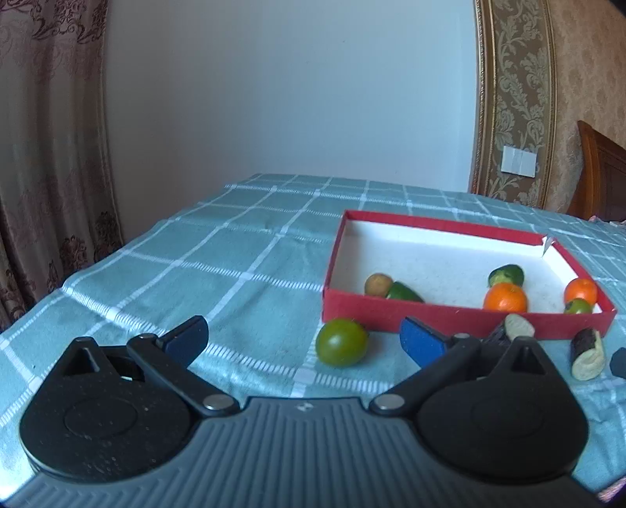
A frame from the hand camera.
**Question:** Measure the width of the green tomato at [342, 339] from the image. [meters]
**Answer:** I'd say 0.033 meters.

**Question:** Compute the norm of the vector from the green tomato at [342, 339] to the red box at [379, 314]. [meters]
**Answer:** Roughly 0.044 meters.

**Question:** Camera-wise, the red box or the green tomato at [342, 339], which is closer?
**Answer:** It looks like the green tomato is nearer.

